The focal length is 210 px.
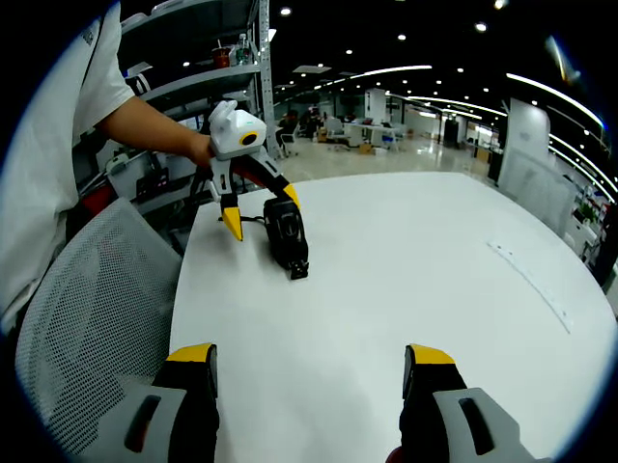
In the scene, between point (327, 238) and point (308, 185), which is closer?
point (327, 238)

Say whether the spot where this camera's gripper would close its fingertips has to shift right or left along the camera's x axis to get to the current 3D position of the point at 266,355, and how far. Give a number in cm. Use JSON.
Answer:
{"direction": "left", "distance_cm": 5.2}

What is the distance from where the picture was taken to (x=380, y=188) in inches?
22.34

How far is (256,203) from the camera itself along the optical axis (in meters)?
0.517

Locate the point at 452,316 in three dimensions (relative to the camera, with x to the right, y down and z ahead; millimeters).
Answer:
(178, 93, 205)

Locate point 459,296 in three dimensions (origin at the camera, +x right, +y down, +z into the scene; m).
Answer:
(0.207, 0.074, 0.228)

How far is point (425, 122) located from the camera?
14.546 ft

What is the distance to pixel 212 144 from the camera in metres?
0.257

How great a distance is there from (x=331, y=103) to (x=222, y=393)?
656.6 cm

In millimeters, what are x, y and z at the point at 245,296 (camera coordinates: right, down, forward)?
(-90, 71, 258)

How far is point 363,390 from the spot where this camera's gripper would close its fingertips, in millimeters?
91

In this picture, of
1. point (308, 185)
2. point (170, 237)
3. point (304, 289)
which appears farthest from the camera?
point (170, 237)

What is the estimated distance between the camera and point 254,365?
17.8cm

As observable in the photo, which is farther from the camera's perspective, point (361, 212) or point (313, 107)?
point (313, 107)

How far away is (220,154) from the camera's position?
255 millimetres

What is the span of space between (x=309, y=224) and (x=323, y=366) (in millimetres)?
281

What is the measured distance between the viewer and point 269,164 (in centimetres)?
30.8

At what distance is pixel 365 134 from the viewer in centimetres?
430.1

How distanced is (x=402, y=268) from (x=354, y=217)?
0.563 ft

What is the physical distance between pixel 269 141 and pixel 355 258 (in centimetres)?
97.1

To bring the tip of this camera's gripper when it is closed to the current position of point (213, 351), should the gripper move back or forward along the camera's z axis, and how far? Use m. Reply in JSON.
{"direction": "back", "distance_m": 0.029}

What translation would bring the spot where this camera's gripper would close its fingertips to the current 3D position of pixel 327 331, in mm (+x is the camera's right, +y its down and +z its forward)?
(13, 35, 87)

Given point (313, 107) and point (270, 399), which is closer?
point (270, 399)

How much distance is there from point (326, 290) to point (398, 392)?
0.514ft

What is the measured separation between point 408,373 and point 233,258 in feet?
1.012

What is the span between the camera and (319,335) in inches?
8.24

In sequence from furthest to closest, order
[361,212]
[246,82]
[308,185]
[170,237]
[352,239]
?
[170,237] > [246,82] > [308,185] > [361,212] > [352,239]
